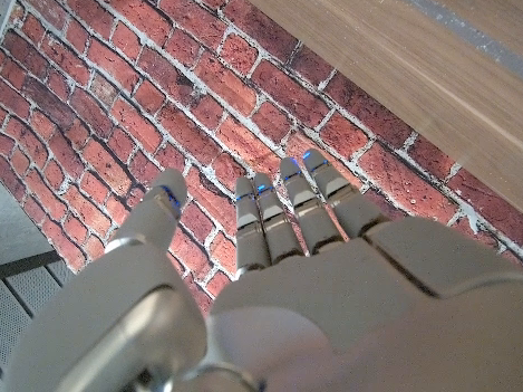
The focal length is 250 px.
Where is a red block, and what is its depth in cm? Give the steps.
Pixel: (297, 99)
Edge pixels: (257, 66), (321, 119)
Span in pixels = √((321 - 257)² + (119 - 66)²) = 83 px
Actual span ≈ 17.7 cm
Distance = focal length × actual span / span in pixels = 250 × 17.7 / 83 = 53.3 cm
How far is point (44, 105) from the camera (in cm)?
71.8
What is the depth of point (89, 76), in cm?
67.7
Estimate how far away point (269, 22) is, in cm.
53.3
